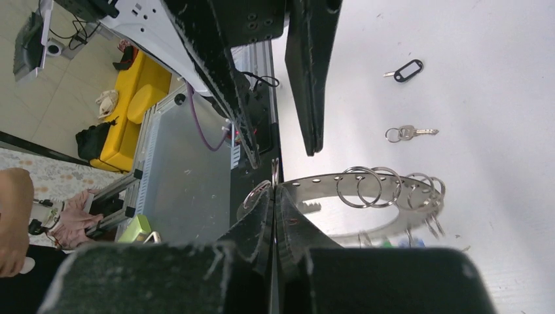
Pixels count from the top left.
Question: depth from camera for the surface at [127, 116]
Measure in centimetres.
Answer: About 235.9cm.

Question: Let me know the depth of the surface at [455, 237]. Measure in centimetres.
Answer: About 33.0cm.

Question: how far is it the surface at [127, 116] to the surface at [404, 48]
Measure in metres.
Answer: roughly 2.394m

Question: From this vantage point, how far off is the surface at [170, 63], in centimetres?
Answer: Depth: 47.5cm.

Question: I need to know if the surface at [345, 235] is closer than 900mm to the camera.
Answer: Yes.

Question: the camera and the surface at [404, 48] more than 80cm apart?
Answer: No.

